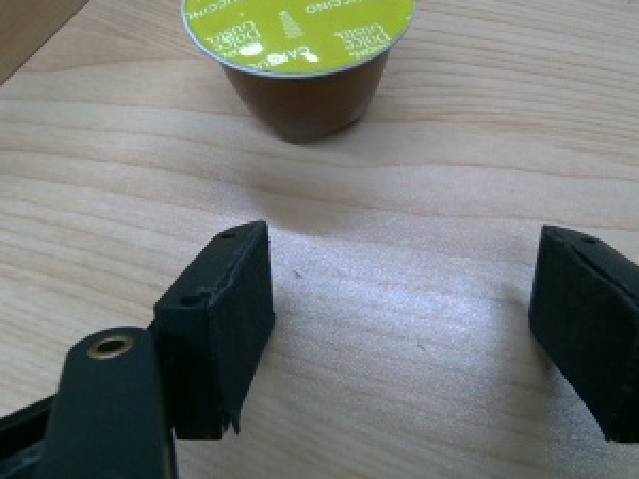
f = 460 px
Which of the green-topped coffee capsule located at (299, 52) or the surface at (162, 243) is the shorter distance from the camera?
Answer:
The green-topped coffee capsule located at (299, 52).
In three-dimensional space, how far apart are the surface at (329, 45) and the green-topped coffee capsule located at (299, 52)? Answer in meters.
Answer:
About 0.007 m.
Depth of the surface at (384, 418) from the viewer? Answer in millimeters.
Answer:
About 96 mm.
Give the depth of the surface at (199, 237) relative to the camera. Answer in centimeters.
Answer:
About 12.1 cm.
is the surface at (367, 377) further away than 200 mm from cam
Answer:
No.
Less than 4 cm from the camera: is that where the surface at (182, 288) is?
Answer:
No.
